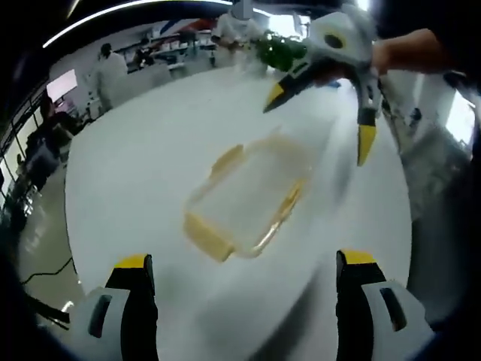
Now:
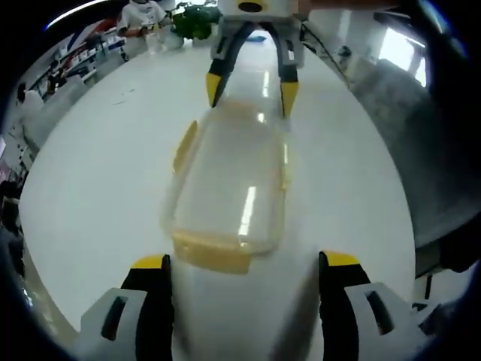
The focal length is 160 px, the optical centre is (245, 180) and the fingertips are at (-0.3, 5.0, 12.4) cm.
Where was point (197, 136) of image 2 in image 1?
[240, 157]
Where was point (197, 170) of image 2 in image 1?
[229, 181]
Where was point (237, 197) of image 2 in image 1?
[247, 208]
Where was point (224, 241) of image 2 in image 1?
[219, 232]
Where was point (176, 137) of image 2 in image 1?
[223, 150]
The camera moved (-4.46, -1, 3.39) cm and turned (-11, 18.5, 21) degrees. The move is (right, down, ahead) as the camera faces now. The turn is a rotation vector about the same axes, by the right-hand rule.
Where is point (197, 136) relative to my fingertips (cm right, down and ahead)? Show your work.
Same point in image 1: (240, 157)
Lens distortion: too large to triangulate
Estimated depth: about 18.9 cm
Right of the camera: about -6.0 cm
Down from the camera: about -5.5 cm
From the fingertips = (right, down, depth) - fingertips = (-6.0, -5.5, 18.9) - (-0.3, 5.0, 12.4) = (-5.7, -10.5, 6.5) cm
If I closed now, would that point be between the fingertips? no
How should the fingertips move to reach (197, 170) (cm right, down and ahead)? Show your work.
Same point in image 1: (229, 181)
Lens distortion: small
With the camera's turn undone = (229, 181) rotated by (11, -18.5, -21) degrees = (169, 166)
Disparity in x = 169 - 197 = -28 px
Pixels from centre = 169 - 245 = -76 px
Depth = (focal length * move right - pixels from centre * move ahead) / disparity = (160 * (-4.46) - (-76) * 3.39) / (-28) = (-713.6 - (-257.64)) / (-28) = -455.96 / (-28) = 16.3 cm
Right of the camera = (x - centre x) * depth / focal length = (197 - 245) * 16.3 / 160 = -4.9 cm
Down from the camera = (y - centre y) * depth / focal length = (170 - 180) * 16.3 / 160 = -1.0 cm
From the fingertips = (right, down, depth) - fingertips = (-4.9, -1.0, 16.3) - (-0.3, 5.0, 12.4) = (-4.6, -6.0, 3.9) cm
If I closed now, would that point be between the fingertips? no
